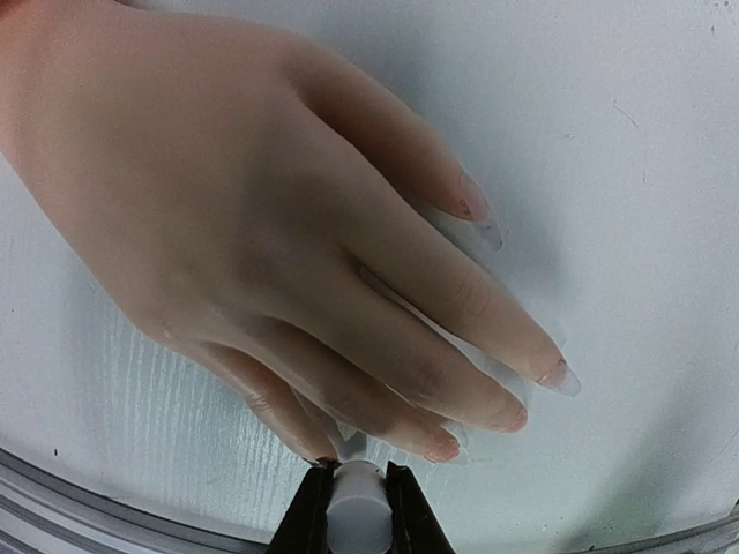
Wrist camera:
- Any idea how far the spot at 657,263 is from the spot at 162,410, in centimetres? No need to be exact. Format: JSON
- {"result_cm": 19}
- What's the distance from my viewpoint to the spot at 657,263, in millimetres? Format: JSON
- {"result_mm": 126}
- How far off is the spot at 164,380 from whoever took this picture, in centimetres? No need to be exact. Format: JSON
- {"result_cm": 12}
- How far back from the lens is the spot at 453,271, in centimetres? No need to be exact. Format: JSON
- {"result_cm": 9}
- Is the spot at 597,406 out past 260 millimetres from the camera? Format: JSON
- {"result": false}
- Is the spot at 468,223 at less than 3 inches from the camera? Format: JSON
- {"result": false}
